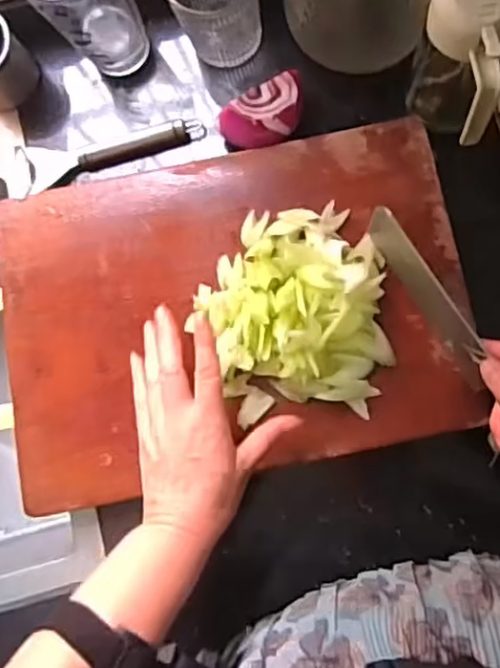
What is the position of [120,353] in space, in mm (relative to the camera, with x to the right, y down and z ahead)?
(-109, 14, 575)

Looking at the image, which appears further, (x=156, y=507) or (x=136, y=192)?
(x=136, y=192)

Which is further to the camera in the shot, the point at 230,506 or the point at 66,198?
the point at 66,198

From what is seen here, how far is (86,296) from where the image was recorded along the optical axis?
0.58 meters

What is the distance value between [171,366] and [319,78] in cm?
33.0

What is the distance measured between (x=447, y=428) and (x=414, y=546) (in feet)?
0.33

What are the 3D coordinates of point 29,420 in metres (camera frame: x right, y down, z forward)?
(-0.184, 0.070, 0.583)

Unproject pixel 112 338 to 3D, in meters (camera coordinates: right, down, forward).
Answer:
(-0.117, 0.002, 0.577)

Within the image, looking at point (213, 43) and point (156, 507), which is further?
point (213, 43)

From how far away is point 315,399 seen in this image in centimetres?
53.7

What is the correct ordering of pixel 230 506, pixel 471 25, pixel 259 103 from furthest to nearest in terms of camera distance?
pixel 259 103, pixel 230 506, pixel 471 25

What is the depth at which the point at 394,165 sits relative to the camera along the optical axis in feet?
1.81

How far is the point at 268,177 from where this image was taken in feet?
1.89

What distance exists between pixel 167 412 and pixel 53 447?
127 mm

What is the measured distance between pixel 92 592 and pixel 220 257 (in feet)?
0.88

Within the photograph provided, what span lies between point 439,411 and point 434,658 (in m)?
0.23

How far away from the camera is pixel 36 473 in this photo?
0.58m

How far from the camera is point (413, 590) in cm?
40.3

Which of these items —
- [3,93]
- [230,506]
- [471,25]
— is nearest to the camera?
[471,25]

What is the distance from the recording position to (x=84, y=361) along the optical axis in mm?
580

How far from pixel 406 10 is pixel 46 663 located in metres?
0.56

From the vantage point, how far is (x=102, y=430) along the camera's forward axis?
0.57 meters

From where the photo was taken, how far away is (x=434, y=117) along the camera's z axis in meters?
0.59
